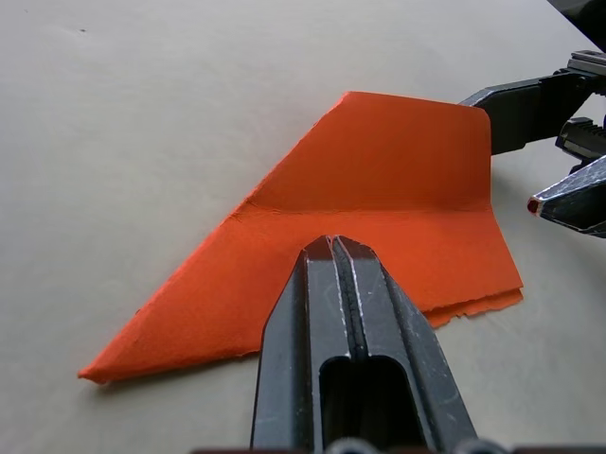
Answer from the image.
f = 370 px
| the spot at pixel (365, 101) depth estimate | 128mm |
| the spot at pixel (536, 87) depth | 166mm |
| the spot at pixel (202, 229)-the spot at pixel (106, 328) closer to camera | The spot at pixel (106, 328) |
